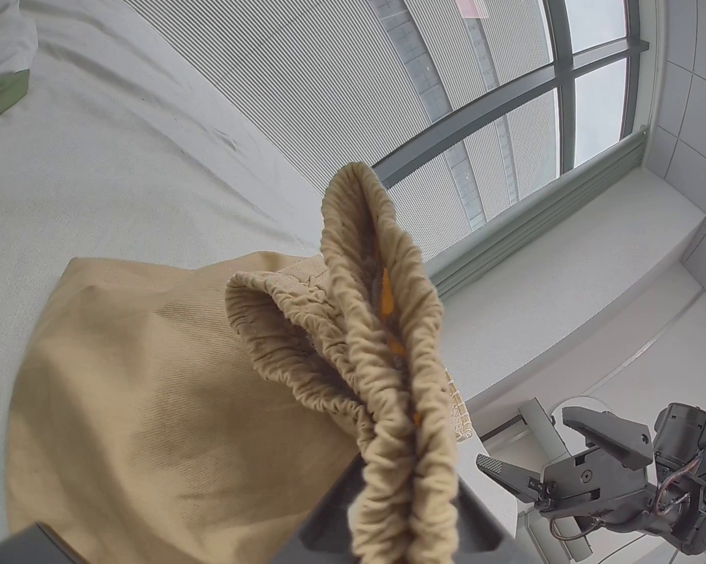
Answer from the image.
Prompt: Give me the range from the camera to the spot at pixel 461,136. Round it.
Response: Approximately 4 feet.

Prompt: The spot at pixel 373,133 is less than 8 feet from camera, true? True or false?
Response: True.

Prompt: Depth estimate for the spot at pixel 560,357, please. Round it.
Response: Approximately 6 feet.

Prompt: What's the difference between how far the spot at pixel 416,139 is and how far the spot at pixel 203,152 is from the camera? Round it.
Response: Approximately 3 feet.

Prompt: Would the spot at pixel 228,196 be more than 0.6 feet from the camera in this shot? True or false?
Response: True.

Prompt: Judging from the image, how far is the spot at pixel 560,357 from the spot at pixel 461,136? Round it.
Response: Approximately 7 feet.

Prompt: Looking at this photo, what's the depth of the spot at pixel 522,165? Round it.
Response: Approximately 5 feet.

